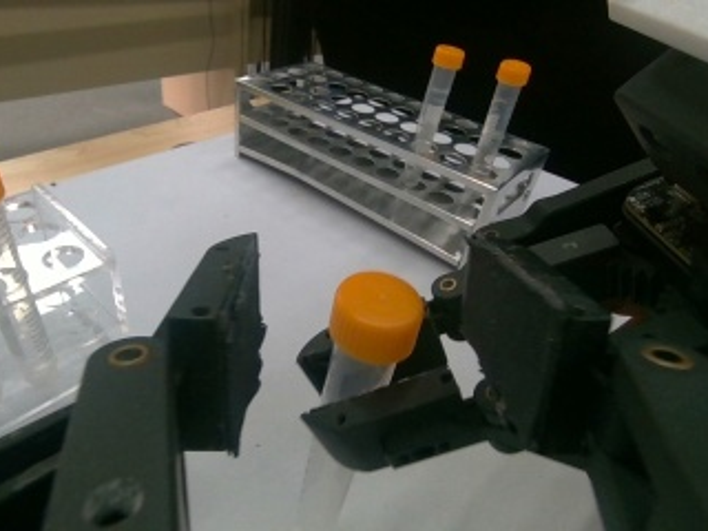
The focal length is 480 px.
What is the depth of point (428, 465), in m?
0.228
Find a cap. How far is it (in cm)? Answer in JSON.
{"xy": [375, 321], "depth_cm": 10.5}
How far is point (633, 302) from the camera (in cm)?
12.9
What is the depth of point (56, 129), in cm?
198.8
